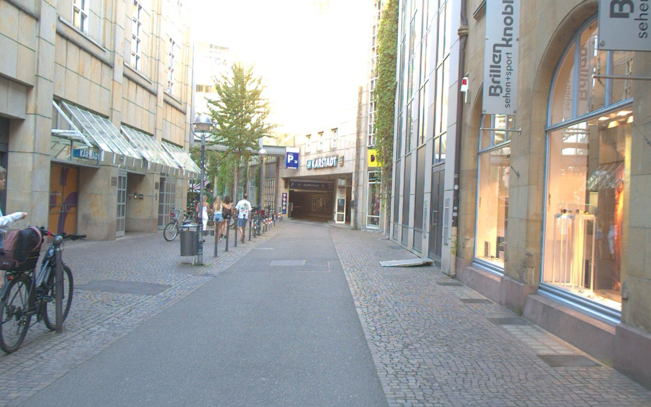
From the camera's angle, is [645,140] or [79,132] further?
[79,132]

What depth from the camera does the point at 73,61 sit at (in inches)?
672

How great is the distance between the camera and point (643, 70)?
5725 millimetres

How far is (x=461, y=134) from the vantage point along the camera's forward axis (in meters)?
13.1

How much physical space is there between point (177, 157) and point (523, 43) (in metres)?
19.9

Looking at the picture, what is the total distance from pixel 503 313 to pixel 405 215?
13385 mm

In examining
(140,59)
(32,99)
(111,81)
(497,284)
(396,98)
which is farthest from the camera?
(396,98)

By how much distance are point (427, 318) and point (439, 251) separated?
282 inches

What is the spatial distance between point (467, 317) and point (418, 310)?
0.75 metres

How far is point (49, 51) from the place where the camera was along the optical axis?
50.4ft

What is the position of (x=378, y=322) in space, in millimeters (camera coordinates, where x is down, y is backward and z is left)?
(1436, -7904, -672)

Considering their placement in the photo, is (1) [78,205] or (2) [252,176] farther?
(2) [252,176]

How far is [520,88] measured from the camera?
928 centimetres

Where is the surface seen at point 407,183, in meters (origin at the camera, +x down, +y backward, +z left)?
(-0.66, -22.05, -2.91)

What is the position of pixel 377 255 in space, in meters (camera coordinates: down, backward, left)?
(1.43, -17.89, -1.51)

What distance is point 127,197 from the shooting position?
25295mm

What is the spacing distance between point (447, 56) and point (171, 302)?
29.1 ft

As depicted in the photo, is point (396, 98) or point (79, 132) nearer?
point (79, 132)

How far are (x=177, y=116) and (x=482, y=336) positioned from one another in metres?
24.0

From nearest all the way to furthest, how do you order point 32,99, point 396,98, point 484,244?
point 484,244 < point 32,99 < point 396,98

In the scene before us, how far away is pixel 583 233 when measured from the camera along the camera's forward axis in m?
8.63

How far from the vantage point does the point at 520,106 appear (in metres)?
9.32

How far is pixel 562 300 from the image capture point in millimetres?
7917
